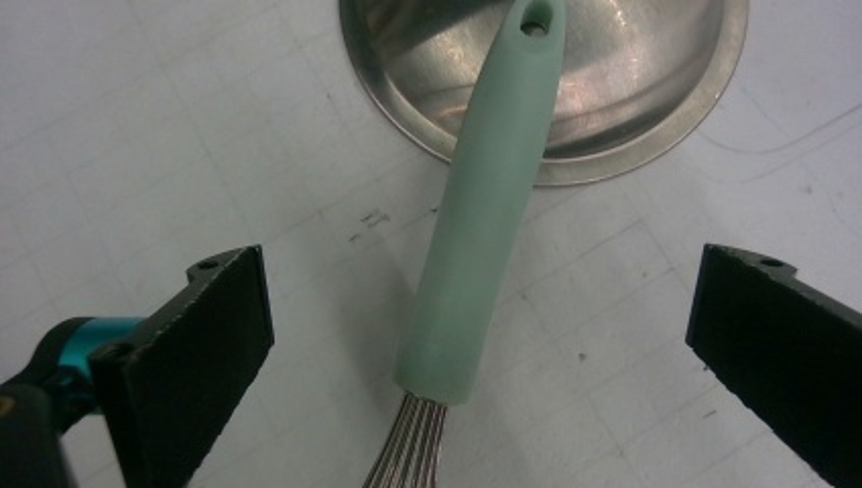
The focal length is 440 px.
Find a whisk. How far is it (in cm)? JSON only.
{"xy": [488, 204], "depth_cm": 11.2}
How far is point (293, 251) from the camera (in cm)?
14.8
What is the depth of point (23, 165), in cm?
15.6
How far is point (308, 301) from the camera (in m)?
0.146
